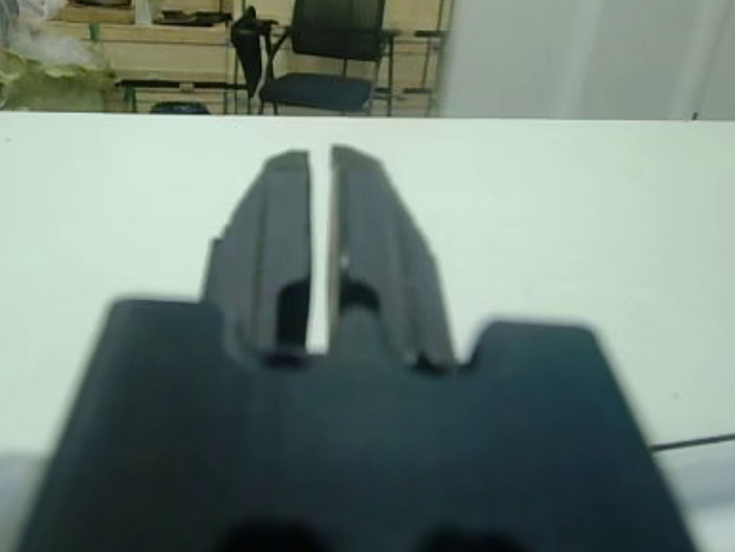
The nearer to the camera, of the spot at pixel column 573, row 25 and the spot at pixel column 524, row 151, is the spot at pixel column 524, row 151.
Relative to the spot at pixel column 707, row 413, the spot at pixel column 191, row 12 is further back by 1888 mm.
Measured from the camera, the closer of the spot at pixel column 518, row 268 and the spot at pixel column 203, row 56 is the spot at pixel column 518, row 268.
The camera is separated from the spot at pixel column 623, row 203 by 503 mm.
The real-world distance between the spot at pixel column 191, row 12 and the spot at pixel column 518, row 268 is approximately 2241 mm.
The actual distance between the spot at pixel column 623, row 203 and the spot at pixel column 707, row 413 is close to 266 mm.
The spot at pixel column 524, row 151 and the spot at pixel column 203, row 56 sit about 1744 mm from each other.
